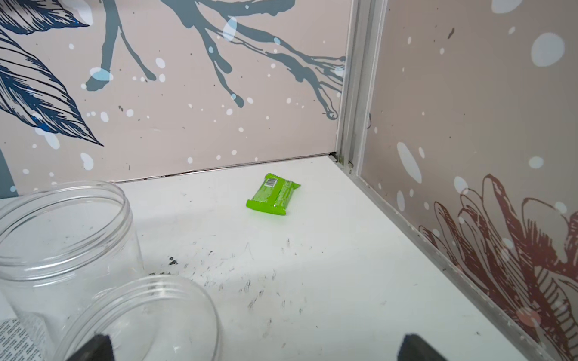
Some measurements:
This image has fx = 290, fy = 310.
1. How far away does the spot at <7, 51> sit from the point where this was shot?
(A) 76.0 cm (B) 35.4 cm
B
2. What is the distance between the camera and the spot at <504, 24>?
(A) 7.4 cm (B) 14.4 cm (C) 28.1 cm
C
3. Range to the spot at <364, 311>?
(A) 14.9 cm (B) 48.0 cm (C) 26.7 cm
C
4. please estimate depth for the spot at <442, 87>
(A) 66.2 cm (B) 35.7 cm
B
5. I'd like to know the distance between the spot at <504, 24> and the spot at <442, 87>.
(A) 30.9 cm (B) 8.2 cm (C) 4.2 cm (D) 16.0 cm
B
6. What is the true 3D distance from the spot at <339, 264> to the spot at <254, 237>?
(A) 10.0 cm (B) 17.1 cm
A
